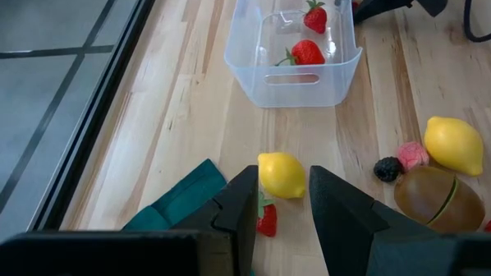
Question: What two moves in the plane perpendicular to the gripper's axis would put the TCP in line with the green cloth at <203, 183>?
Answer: The in-plane displacement from the gripper axis to the green cloth at <203, 183> amounts to 8.1 centimeters to the left and 10.2 centimeters down.

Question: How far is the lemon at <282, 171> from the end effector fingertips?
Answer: The lemon at <282, 171> lies roughly 15.3 centimeters from the fingertips.

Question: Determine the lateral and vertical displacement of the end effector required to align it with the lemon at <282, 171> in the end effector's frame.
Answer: The sideways and vertical offset from the gripper's axis to the lemon at <282, 171> is 0.6 centimeters to the right and 6.9 centimeters down.

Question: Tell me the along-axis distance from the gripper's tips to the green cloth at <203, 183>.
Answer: To be level with the green cloth at <203, 183>, the gripper must still advance 16.8 centimeters.

